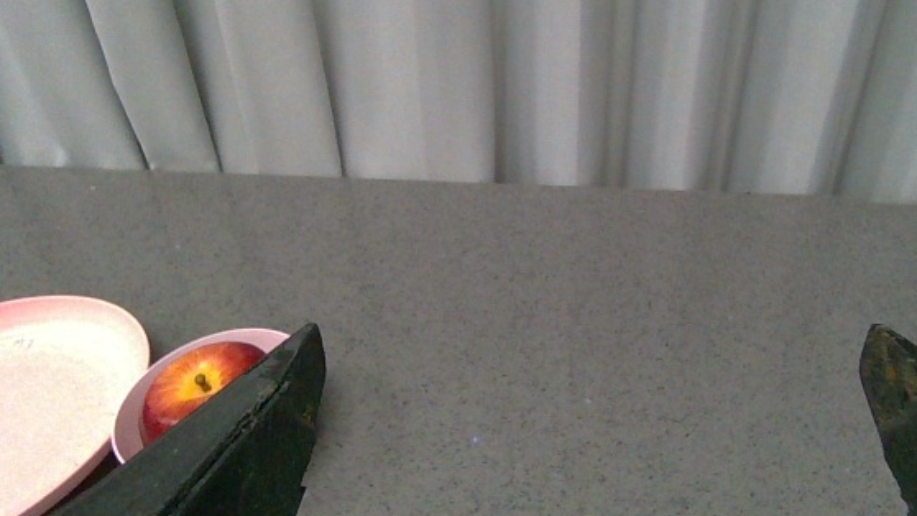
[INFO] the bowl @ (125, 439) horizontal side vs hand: left
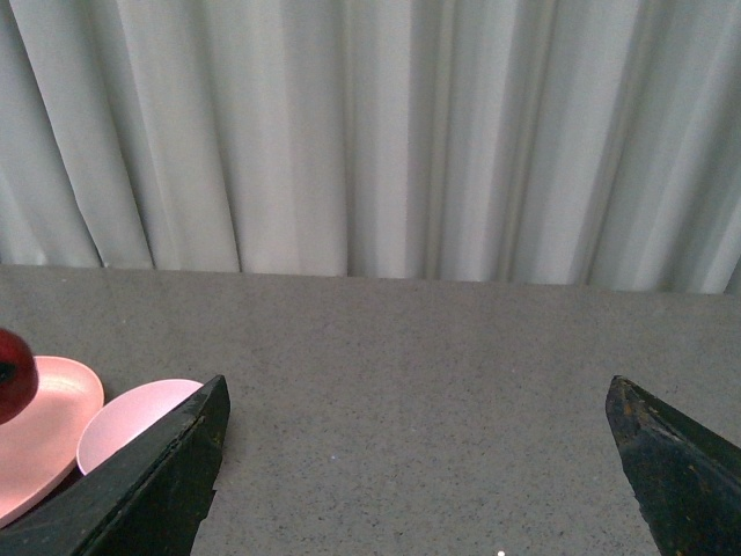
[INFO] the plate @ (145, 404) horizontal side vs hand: left
